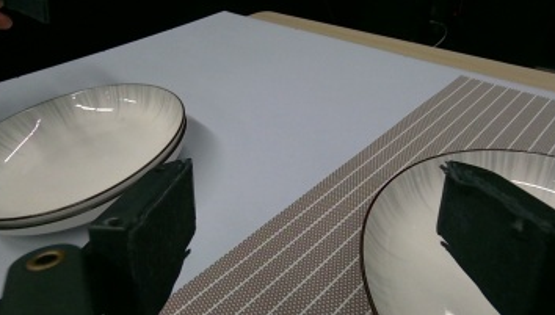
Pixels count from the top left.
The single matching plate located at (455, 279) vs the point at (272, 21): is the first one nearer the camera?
Yes
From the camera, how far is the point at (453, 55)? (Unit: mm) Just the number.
461
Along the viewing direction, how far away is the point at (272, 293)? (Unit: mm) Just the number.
199
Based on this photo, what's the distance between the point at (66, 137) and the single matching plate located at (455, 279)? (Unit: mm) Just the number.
345
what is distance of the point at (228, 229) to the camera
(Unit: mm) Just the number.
242
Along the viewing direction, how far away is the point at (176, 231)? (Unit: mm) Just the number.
79
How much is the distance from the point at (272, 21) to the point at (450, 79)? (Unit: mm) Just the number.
357
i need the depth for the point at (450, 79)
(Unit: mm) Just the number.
374
